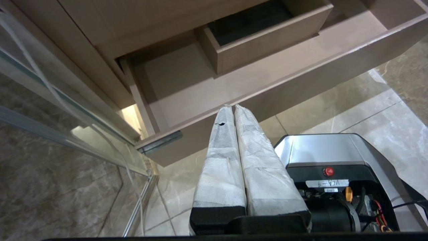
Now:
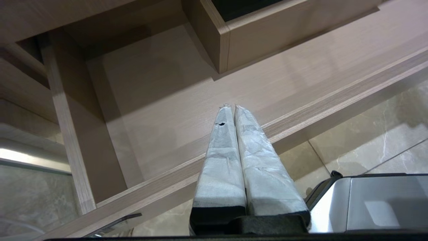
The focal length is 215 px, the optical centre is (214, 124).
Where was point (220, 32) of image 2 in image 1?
[217, 52]
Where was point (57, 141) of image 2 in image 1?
[119, 115]
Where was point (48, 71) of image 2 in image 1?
[125, 73]
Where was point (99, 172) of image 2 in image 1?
[154, 126]
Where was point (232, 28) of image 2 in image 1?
[224, 49]
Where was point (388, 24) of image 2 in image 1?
[325, 44]
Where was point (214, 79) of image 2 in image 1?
[214, 78]
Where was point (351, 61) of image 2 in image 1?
[299, 67]
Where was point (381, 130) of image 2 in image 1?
[331, 115]
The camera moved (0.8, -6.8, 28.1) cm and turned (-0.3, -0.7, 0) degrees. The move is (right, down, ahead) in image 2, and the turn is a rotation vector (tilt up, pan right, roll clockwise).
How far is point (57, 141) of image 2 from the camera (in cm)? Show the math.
In image 1: (119, 115)
Lens distortion: small
With the camera's turn undone = (119, 115) rotated by (0.3, 0.7, 0) degrees = (122, 114)
Shift in x = 122 - 57 = 65 px
Pixels from centre = 122 - 214 = -92 px
Depth = (focal length * move right - pixels from centre * move ahead) / shift = (215 * 0.8 - (-92) * 28.1) / 65 = (172 - (-2585.2)) / 65 = 2757.2 / 65 = 42.4 cm
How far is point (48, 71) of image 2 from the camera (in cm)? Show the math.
In image 1: (125, 73)
Lens distortion: small
With the camera's turn undone = (125, 73) rotated by (0.3, 0.7, 0) degrees = (128, 72)
Shift in x = 128 - 48 = 80 px
Pixels from centre = 128 - 214 = -86 px
Depth = (focal length * move right - pixels from centre * move ahead) / shift = (215 * 0.8 - (-86) * 28.1) / 80 = (172 - (-2416.6)) / 80 = 2588.6 / 80 = 32.4 cm
